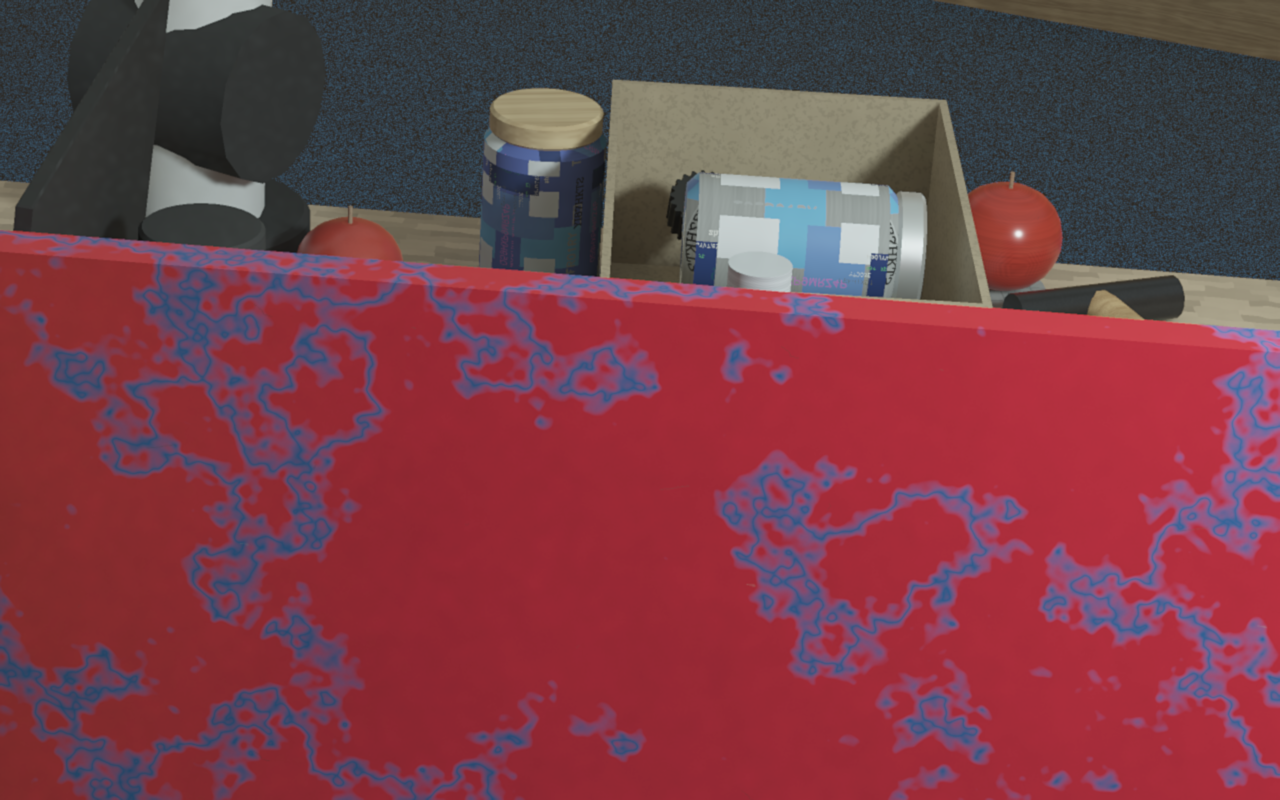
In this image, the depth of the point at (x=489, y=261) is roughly 5.8 feet.
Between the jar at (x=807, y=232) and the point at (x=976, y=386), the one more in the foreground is the point at (x=976, y=386).
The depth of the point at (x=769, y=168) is 5.9 feet.
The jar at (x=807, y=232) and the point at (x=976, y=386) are 1.5 feet apart.
